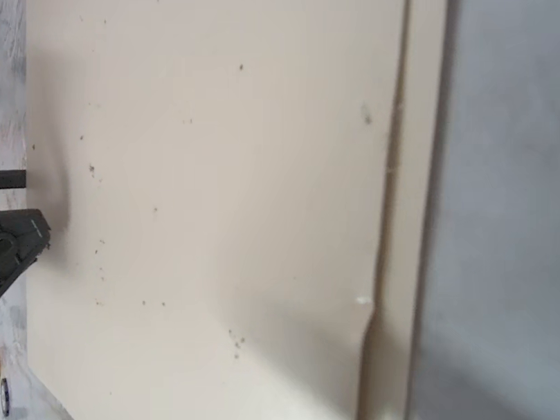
depth at the spot at column 537, row 345: 73mm.
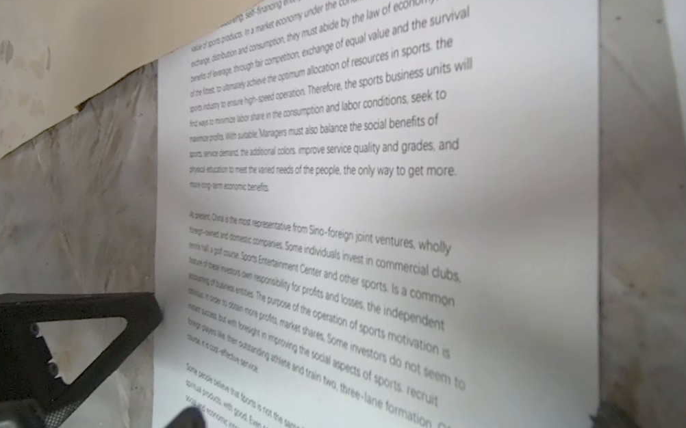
depth at the spot at column 333, row 42: 147mm.
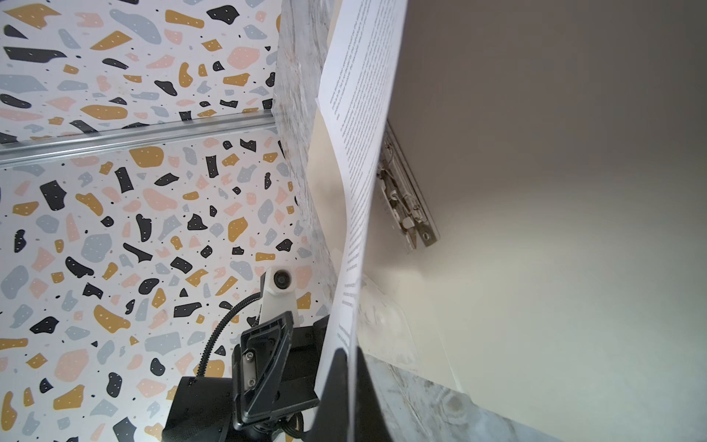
depth at the spot at column 70, row 25: 329mm.
